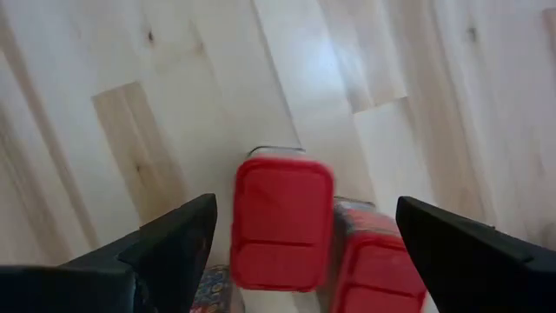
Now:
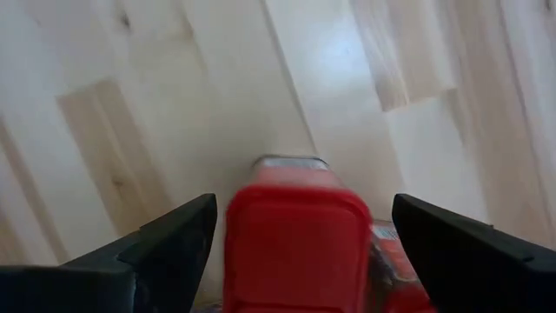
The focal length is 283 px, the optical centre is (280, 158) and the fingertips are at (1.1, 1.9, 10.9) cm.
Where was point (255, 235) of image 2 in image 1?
[255, 192]
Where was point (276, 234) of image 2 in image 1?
[270, 191]
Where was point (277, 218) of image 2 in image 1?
[270, 181]
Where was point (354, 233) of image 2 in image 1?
[323, 190]
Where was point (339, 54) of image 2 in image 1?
[318, 67]
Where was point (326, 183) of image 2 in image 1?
[304, 161]
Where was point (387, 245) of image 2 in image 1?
[351, 212]
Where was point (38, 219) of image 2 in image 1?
[72, 202]
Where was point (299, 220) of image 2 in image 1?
[286, 182]
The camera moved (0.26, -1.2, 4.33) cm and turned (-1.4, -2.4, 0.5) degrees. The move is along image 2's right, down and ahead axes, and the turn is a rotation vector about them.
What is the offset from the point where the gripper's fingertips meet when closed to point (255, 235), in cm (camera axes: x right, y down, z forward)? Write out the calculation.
Match in image 1: (255, 192)
Lens distortion: small
With the camera's turn undone = (255, 192) rotated by (1.4, 2.4, -0.5) degrees = (267, 185)
Disparity in y = 185 - 235 = -50 px
Pixels from centre = 185 - 158 = 27 px
Depth = (focal length · move down - pixels from centre · move ahead) / disparity = (283 · (-1.2) - 27 · 4.33) / (-50) = (-339.6 - 116.91) / (-50) = -456.51 / (-50) = 9.1 cm
Right of the camera = (x - centre x) · depth / focal length = (255 - 280) · 9.1 / 283 = -0.8 cm
Down from the camera = (y - centre y) · depth / focal length = (235 - 158) · 9.1 / 283 = 2.5 cm
From the fingertips = (right, down, depth) - fingertips = (-0.8, 2.5, 9.1) - (1.1, 1.9, 10.9) = (-1.9, 0.6, -1.8) cm
Between the fingers? yes
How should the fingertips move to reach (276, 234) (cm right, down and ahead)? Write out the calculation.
Match in image 1: (270, 191)
Lens distortion: small
With the camera's turn undone = (270, 191) rotated by (1.4, 2.4, -0.5) degrees = (282, 184)
Disparity in y = 184 - 234 = -50 px
Pixels from centre = 184 - 158 = 26 px
Depth = (focal length · move down - pixels from centre · move ahead) / disparity = (283 · (-1.2) - 26 · 4.33) / (-50) = (-339.6 - 112.58) / (-50) = -452.18 / (-50) = 9.0 cm
Right of the camera = (x - centre x) · depth / focal length = (276 - 280) · 9.0 / 283 = -0.1 cm
Down from the camera = (y - centre y) · depth / focal length = (234 - 158) · 9.0 / 283 = 2.4 cm
From the fingertips = (right, down, depth) - fingertips = (-0.1, 2.4, 9.0) - (1.1, 1.9, 10.9) = (-1.2, 0.5, -1.9) cm
Between the fingers? yes
